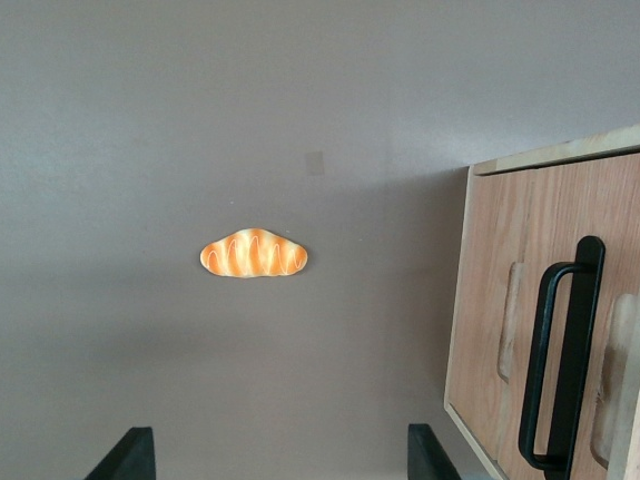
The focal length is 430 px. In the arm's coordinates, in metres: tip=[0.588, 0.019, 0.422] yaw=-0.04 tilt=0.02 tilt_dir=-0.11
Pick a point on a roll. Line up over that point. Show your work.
Roll: at (254, 255)
Going straight down, the gripper lands at: (294, 263)
Gap right in the picture ≈ -0.050 m
Gap up in the picture ≈ 0.012 m
Picture right, in the arm's axes = (cos(yaw), sin(yaw)) = (cos(-0.04), sin(-0.04)) = (0.999, -0.040)
Picture up, in the arm's axes = (-sin(yaw), cos(yaw)) = (0.040, 0.999)
Move = gap right · picture right + gap up · picture up = -0.050 · (0.999, -0.040) + 0.012 · (0.040, 0.999) = (-0.049, 0.014) m
Target = tip + move = (0.588, 0.019) + (-0.049, 0.014) = (0.539, 0.033) m
Length of the move = √((-0.049)² + 0.014²) = 0.051 m
Lined up before moving (within 0.02 m)? 0.051 ≥ 0.02, so no
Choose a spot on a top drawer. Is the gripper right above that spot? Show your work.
Top drawer: at (508, 334)
Going straight down, the gripper lands at: (294, 263)
Gap right in the picture ≈ 0.220 m
Gap up in the picture ≈ -0.059 m
Picture right, in the arm's axes = (cos(yaw), sin(yaw)) = (cos(-0.04), sin(-0.04)) = (0.999, -0.040)
Picture up, in the arm's axes = (-sin(yaw), cos(yaw)) = (0.040, 0.999)
Move = gap right · picture right + gap up · picture up = 0.220 · (0.999, -0.040) + (-0.059) · (0.040, 0.999) = (0.217, -0.068) m
Target = tip + move = (0.588, 0.019) + (0.217, -0.068) = (0.805, -0.049) m
Length of the move = √(0.217² + (-0.068)²) = 0.227 m
Lined up (within 0.02 m)? 0.227 ≥ 0.02, so no
